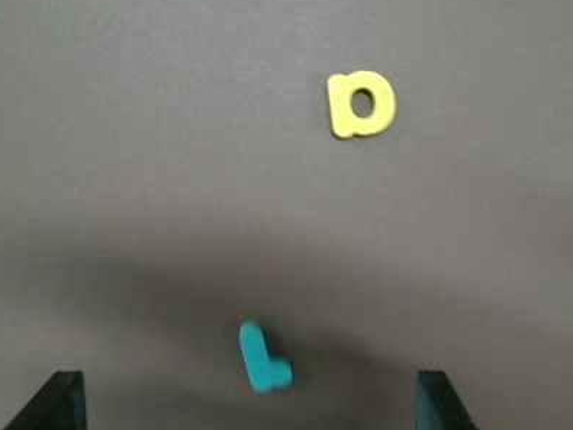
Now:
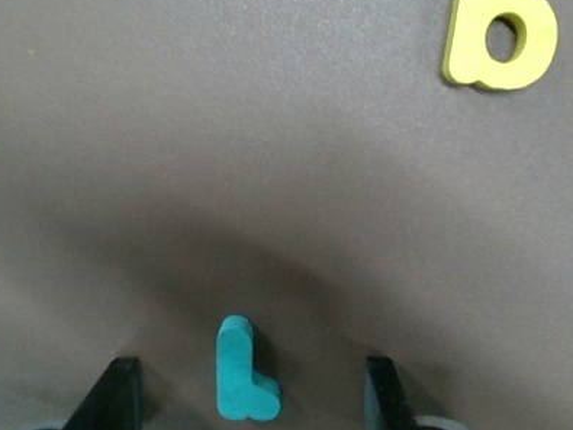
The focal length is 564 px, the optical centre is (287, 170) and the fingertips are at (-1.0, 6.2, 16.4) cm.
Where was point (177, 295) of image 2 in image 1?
[207, 306]
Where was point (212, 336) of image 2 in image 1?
[236, 336]
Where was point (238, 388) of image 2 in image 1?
[261, 368]
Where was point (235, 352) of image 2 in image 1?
[253, 345]
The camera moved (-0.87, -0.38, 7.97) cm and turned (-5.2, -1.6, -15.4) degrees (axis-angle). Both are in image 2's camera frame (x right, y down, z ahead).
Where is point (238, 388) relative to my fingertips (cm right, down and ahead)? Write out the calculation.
Match in image 1: (261, 368)
Lens distortion: small
With the camera's turn undone = (261, 368) rotated by (5.2, 1.6, 15.4) degrees = (234, 301)
Parallax in y = 301 − 388 = -87 px
Pixels from centre = 301 − 170 = 131 px
Depth = (focal length × move down − pixels from centre × move ahead) / parallax = (564 × (-0.38) − 131 × 7.97) / (-87) = (-214.32 − 1044.07) / (-87) = -1258.39 / (-87) = 14.5 cm
Right of the camera = (x − centre x) × depth / focal length = (238 − 287) × 14.5 / 564 = -1.3 cm
Down from the camera = (y − centre y) × depth / focal length = (388 − 170) × 14.5 / 564 = 5.6 cm
Offset = (right, down, depth) − fingertips = (-1.3, 5.6, 14.5) − (-1.0, 6.2, 16.4) = (-0.3, -0.6, -1.9) cm
Between the fingers? yes
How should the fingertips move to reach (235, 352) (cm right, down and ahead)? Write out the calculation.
Match in image 1: (253, 345)
Lens distortion: small
With the camera's turn undone = (253, 345) rotated by (5.2, 1.6, 15.4) degrees = (232, 278)
Parallax in y = 278 − 352 = -74 px
Pixels from centre = 278 − 170 = 108 px
Depth = (focal length × move down − pixels from centre × move ahead) / parallax = (564 × (-0.38) − 108 × 7.97) / (-74) = (-214.32 − 860.76) / (-74) = -1075.08 / (-74) = 14.5 cm
Right of the camera = (x − centre x) × depth / focal length = (235 − 287) × 14.5 / 564 = -1.3 cm
Down from the camera = (y − centre y) × depth / focal length = (352 − 170) × 14.5 / 564 = 4.7 cm
Offset = (right, down, depth) − fingertips = (-1.3, 4.7, 14.5) − (-1.0, 6.2, 16.4) = (-0.3, -1.5, -1.9) cm
Between the fingers? maybe
